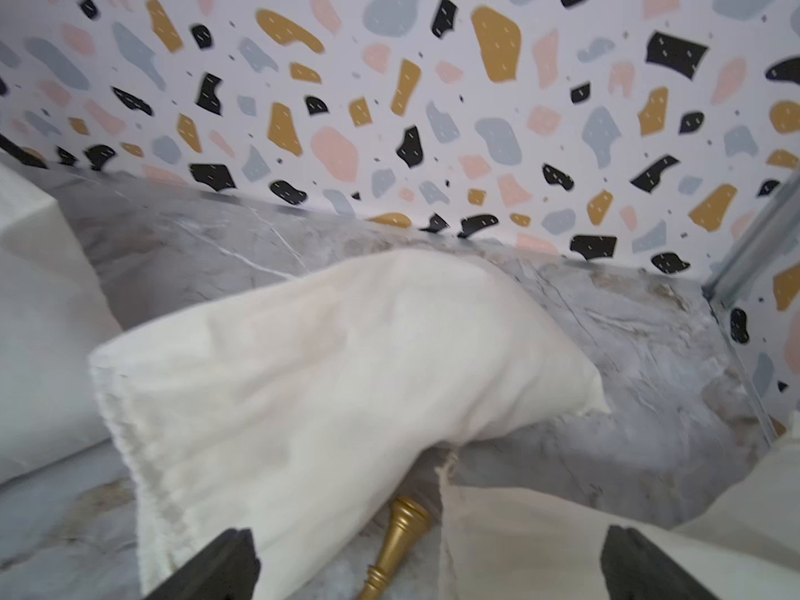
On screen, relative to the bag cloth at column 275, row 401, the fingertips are lower.
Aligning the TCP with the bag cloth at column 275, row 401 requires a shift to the left.
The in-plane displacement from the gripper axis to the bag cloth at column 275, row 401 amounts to 95 millimeters to the left and 46 millimeters down.
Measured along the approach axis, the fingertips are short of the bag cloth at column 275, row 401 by 120 millimeters.
